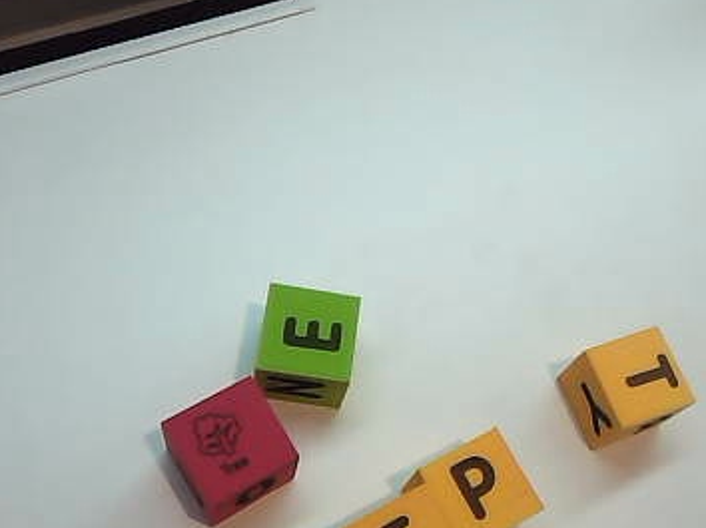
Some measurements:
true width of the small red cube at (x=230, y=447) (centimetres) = 6
